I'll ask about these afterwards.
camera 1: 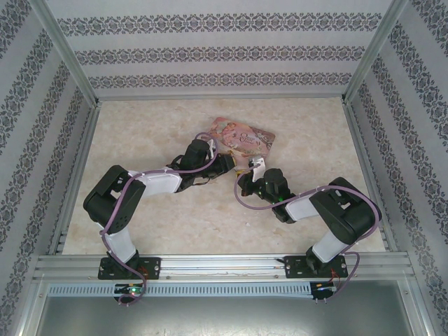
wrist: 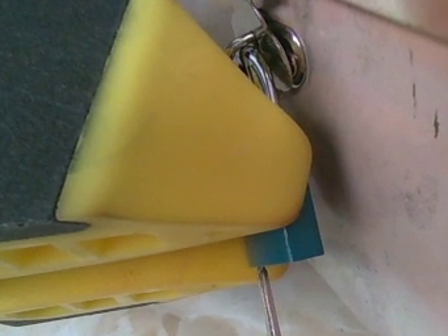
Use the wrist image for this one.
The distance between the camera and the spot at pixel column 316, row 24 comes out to 3.3 inches.
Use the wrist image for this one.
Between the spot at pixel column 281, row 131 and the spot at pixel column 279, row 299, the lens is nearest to the spot at pixel column 281, row 131.
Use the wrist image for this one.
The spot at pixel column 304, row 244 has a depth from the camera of 3.4 inches.
